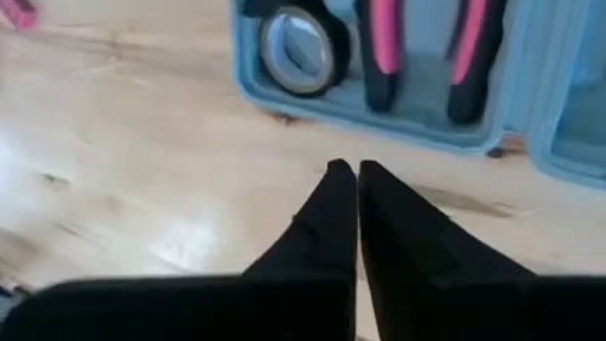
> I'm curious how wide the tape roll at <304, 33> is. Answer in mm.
42
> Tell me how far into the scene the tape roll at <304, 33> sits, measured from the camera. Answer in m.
0.203
